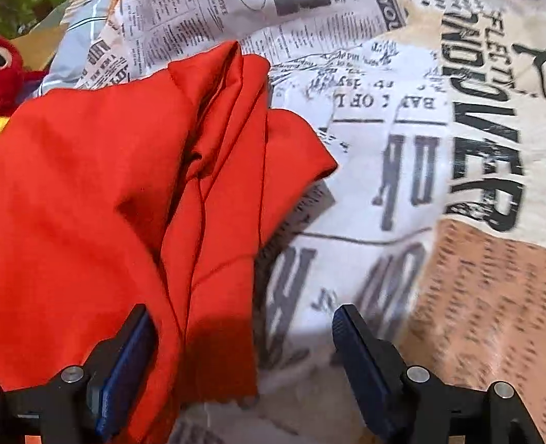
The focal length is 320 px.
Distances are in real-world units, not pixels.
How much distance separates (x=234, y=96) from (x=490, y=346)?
160 mm

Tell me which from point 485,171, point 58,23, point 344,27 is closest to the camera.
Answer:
point 485,171

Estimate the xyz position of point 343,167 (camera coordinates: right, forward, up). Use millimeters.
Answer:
(40, 175, 31)

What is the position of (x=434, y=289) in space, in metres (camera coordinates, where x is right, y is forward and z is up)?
(0.064, 0.111, -0.026)

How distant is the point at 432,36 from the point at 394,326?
0.893 ft

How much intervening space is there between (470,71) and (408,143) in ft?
0.463

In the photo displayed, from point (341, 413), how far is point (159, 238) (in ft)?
0.320

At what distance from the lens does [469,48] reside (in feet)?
0.719

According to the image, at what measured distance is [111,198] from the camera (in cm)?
11.6

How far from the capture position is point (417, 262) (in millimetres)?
121

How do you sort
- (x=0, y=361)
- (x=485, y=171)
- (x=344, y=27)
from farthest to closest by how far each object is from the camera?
(x=344, y=27) > (x=485, y=171) > (x=0, y=361)

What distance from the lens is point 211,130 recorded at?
0.453 feet

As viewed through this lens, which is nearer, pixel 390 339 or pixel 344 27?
pixel 390 339

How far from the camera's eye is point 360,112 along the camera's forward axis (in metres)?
0.175

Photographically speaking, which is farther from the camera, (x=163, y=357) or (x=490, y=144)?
(x=490, y=144)

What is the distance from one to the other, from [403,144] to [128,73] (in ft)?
0.891

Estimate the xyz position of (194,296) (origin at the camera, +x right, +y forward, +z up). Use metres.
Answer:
(-0.028, 0.108, -0.027)

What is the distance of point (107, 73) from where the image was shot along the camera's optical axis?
270 millimetres

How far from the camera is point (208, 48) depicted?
0.275 meters

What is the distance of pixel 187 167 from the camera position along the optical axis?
130mm

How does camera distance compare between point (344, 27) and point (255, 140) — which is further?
point (344, 27)

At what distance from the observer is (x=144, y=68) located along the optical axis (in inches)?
11.16

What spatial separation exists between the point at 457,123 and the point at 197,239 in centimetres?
15.0
